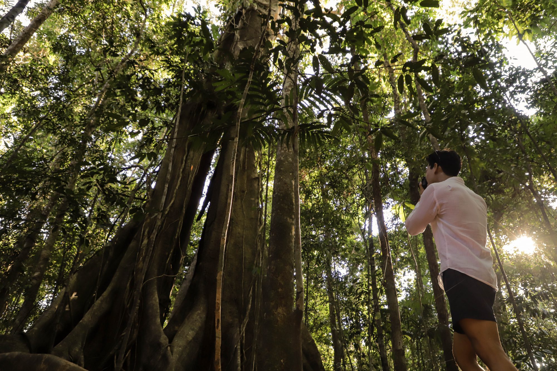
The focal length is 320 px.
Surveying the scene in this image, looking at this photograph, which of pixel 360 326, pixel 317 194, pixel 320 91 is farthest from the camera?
pixel 317 194

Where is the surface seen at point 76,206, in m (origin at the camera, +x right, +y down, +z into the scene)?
(-2.14, 0.22, 3.40)

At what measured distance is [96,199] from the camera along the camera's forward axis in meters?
3.07

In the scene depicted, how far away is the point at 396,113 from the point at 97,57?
21.8ft

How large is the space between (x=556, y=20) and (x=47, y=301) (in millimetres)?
10873

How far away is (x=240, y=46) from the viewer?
168 inches

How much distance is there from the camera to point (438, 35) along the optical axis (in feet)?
6.50

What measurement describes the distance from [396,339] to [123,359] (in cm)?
231

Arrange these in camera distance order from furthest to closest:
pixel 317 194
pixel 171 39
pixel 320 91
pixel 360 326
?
pixel 317 194, pixel 360 326, pixel 171 39, pixel 320 91

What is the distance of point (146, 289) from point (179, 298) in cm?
30

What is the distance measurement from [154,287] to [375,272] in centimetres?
395

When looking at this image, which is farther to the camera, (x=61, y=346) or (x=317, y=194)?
(x=317, y=194)

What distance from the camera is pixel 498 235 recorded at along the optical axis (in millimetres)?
8383

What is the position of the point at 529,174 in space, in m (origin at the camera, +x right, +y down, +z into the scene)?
(3.13, -0.14, 4.02)

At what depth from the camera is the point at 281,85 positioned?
6988mm

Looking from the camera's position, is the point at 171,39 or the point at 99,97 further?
the point at 99,97

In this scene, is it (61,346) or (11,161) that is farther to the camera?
(11,161)

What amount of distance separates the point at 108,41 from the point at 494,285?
5295mm

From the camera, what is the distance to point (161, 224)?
3.02 m

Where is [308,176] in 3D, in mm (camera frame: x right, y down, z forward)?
(703, -211, 7609)

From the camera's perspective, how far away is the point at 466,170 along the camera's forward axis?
6.31 metres

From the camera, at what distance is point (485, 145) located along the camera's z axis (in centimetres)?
401

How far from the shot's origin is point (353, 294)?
6305 mm
